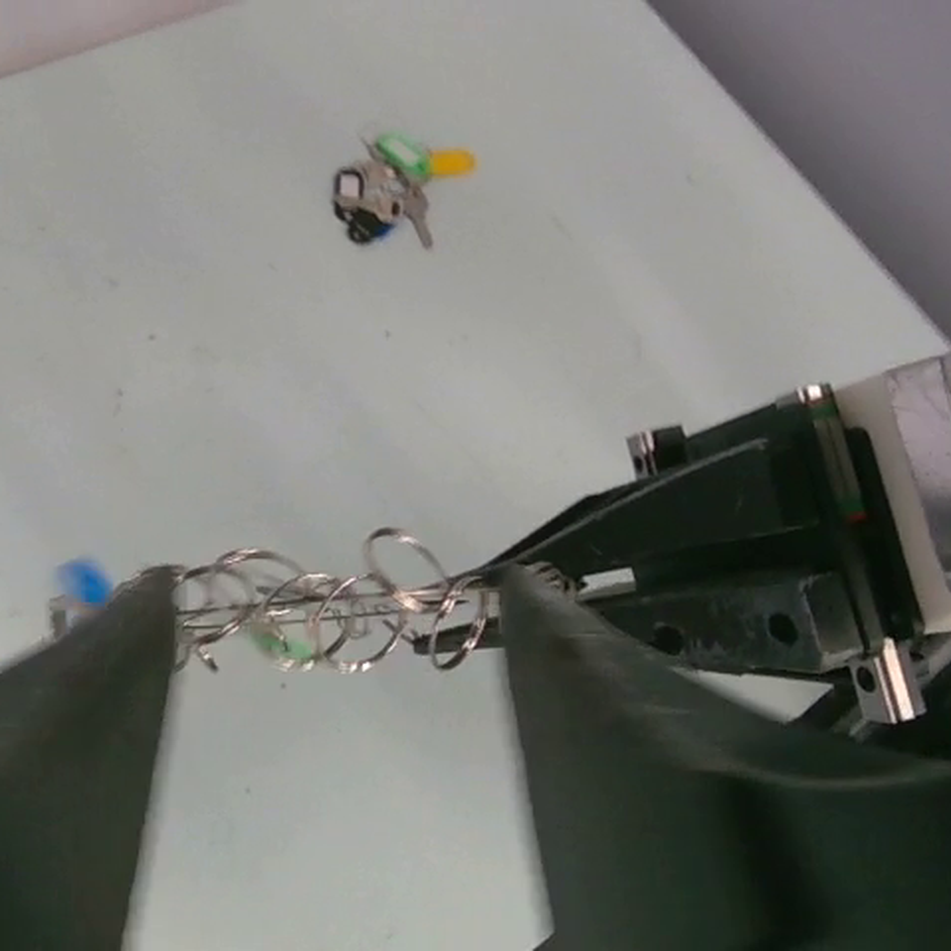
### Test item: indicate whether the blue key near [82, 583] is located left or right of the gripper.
Left.

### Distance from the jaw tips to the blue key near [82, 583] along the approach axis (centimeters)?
20.5 centimeters.

